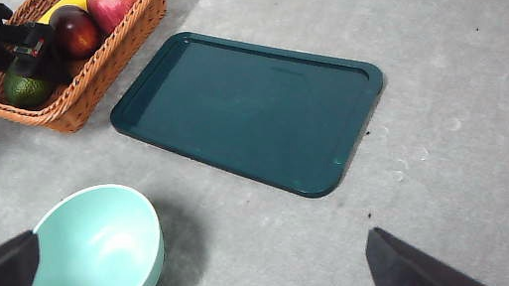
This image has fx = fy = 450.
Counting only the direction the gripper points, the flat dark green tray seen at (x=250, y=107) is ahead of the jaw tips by 342 mm.
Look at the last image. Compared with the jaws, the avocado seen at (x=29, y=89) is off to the left.
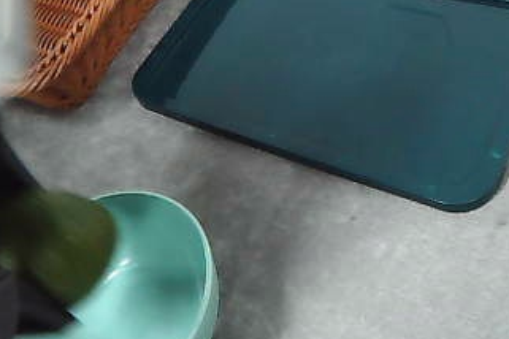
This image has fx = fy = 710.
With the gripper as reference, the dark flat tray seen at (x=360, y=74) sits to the right.
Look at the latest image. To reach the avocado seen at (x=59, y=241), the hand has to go left.
